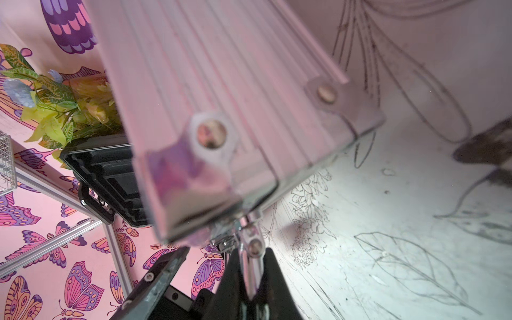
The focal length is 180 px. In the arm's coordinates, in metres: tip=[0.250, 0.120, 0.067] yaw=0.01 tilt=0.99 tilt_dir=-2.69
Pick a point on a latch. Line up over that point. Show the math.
Latch: at (244, 240)
Where the gripper would land: (326, 197)
Error right in the picture ~ -0.002 m
Error up in the picture ~ 0.028 m, after correcting for the viewing angle (in raw pixels, the point is below the landing spot)
Picture right, in the arm's axes = (cos(yaw), sin(yaw)) = (cos(0.01), sin(0.01)) = (1.000, 0.010)
Picture up, in the arm's axes = (-sin(yaw), cos(yaw)) = (-0.010, 1.000)
Move = error right * picture right + error up * picture up = -0.002 * (1.000, 0.010) + 0.028 * (-0.010, 1.000) = (-0.002, 0.028) m
New position = tip + move = (0.250, 0.120) + (-0.002, 0.028) = (0.248, 0.148) m
Distance to move = sqrt((-0.002)**2 + 0.028**2) = 0.028 m
Lined up before moving (within 0.02 m)? 0.028 >= 0.02, so no
